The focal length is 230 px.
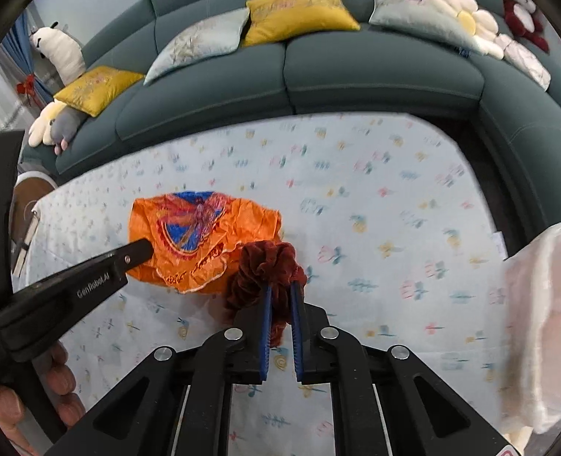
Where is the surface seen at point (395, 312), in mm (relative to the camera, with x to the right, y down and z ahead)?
(93, 68, 159)

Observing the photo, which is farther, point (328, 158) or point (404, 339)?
point (328, 158)

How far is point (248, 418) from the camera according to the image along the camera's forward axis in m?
0.139

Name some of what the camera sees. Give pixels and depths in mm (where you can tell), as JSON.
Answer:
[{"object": "dark red velvet scrunchie", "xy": [269, 266], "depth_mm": 123}, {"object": "translucent white bag", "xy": [542, 317]}]

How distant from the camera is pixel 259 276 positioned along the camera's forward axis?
0.124 metres

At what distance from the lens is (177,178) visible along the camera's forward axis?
0.953 feet

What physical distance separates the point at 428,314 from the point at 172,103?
0.852 meters

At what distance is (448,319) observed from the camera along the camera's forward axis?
143 millimetres

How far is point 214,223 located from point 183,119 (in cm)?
69.7

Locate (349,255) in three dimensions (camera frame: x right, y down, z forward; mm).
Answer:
(60, 23, 192)

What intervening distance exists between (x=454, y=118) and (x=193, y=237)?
944 millimetres

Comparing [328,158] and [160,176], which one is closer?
[328,158]

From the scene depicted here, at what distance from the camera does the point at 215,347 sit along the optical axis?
6.9 cm

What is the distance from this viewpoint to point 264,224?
0.554ft

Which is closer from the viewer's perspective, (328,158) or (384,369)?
(384,369)

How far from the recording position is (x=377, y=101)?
600 millimetres

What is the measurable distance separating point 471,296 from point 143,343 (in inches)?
12.81

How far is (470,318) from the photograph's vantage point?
136 millimetres
